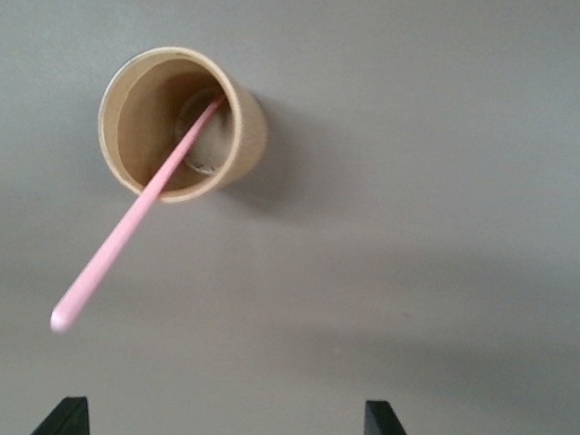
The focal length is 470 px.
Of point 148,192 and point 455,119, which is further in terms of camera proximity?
point 455,119

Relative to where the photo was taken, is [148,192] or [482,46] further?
[482,46]

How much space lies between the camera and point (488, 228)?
37.0 centimetres

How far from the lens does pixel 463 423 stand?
394 millimetres

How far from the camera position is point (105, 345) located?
1.323 ft

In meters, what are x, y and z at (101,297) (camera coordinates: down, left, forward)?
(0.070, 0.165, 0.397)

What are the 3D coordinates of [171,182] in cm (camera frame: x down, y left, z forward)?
(-2.2, 7.4, 28.9)

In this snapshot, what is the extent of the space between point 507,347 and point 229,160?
0.278 metres

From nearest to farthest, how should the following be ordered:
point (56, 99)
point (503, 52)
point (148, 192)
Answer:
point (148, 192)
point (503, 52)
point (56, 99)

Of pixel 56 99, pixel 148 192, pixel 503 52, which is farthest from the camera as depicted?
pixel 56 99

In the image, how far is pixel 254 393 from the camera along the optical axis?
1.317 feet

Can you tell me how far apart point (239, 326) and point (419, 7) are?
0.283 m

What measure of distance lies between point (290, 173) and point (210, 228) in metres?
0.079

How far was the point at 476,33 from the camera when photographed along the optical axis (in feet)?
1.149

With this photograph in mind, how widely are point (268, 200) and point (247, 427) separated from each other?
0.667ft

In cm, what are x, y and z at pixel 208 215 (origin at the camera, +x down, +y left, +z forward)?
(-0.2, 6.7, 38.1)

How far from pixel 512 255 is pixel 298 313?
0.571ft

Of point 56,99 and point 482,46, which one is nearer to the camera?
point 482,46

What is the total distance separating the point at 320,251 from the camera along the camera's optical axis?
1.246 feet

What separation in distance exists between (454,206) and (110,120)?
0.256 metres

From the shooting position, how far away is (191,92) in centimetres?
35.0

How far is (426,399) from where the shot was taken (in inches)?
15.48

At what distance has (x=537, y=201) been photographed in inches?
14.38
